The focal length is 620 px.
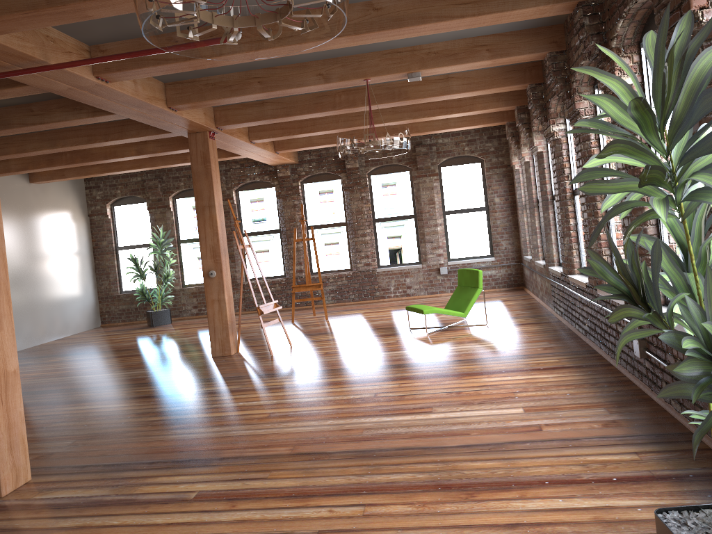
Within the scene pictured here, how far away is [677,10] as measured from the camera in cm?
343

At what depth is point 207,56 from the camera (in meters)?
2.69

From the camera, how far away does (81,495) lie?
13.0 ft

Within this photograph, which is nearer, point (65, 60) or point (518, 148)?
point (65, 60)

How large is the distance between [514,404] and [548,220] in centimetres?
477

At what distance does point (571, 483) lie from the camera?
11.1ft

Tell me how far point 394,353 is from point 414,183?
20.0 ft

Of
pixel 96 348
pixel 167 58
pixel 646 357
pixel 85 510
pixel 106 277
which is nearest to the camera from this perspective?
pixel 85 510

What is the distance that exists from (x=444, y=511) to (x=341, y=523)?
543 mm

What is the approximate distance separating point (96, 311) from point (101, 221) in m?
2.03

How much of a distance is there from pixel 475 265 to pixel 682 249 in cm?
1031

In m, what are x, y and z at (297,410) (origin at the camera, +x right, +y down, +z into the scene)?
(-0.51, 1.50, 5.39)

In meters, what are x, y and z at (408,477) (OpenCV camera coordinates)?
(0.31, 1.43, 3.69)

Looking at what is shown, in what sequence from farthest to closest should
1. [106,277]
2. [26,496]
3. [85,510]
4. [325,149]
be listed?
[106,277] → [325,149] → [26,496] → [85,510]

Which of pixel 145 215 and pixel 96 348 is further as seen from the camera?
pixel 145 215

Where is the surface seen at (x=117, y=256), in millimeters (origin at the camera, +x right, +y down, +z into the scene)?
(-5399, 417, 13964)

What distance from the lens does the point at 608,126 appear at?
80.9 inches

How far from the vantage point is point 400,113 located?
9.46 metres

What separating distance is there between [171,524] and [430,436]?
1834 mm

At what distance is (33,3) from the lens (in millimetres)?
3940

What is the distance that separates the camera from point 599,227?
2155 mm

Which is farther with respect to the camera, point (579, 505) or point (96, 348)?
point (96, 348)

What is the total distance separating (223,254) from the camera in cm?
849
